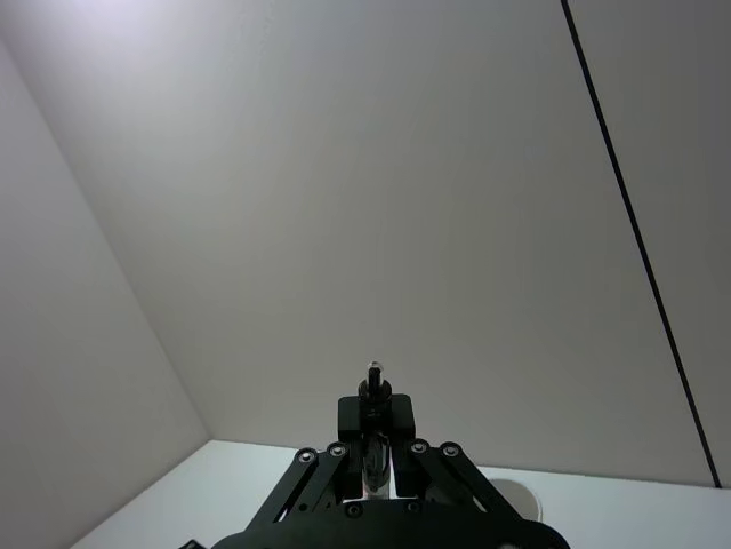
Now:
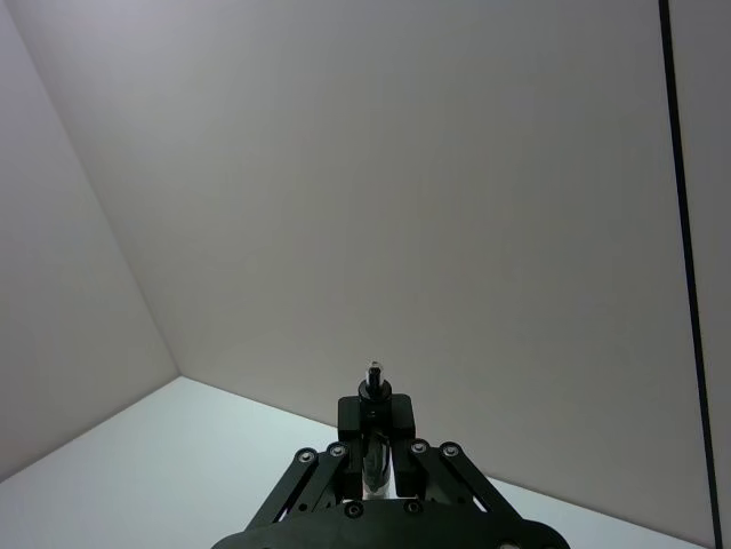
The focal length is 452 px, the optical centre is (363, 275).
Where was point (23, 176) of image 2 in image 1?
[70, 270]
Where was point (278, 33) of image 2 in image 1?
[309, 129]
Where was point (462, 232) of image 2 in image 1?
[474, 260]
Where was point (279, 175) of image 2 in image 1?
[313, 237]
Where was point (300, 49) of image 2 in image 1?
[329, 139]
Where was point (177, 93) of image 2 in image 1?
[217, 182]
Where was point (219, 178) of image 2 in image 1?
[257, 248]
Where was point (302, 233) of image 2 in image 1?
[336, 283]
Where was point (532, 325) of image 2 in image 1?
[541, 324]
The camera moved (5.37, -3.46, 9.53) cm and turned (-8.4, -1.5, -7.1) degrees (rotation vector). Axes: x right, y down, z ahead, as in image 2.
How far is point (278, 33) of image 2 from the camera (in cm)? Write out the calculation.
Match in image 1: (309, 129)
Lens distortion: small
With the camera's turn undone = (309, 129) rotated by (8.4, 1.5, 7.1) degrees = (342, 47)
Shift in x = 342 - 278 = 64 px
Pixels from centre = 342 - 363 = -21 px
Depth = (focal length * move right - pixels from centre * move ahead) / shift = (452 * 5.37 - (-21) * 9.53) / 64 = (2427.24 - (-200.13)) / 64 = 2627.37 / 64 = 41.1 cm
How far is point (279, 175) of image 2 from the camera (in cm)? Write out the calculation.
Match in image 1: (313, 237)
Lens distortion: small
With the camera's turn undone = (313, 237) rotated by (8.4, 1.5, 7.1) degrees = (333, 164)
Shift in x = 333 - 279 = 54 px
Pixels from centre = 333 - 363 = -30 px
Depth = (focal length * move right - pixels from centre * move ahead) / shift = (452 * 5.37 - (-30) * 9.53) / 54 = (2427.24 - (-285.9)) / 54 = 2713.14 / 54 = 50.2 cm
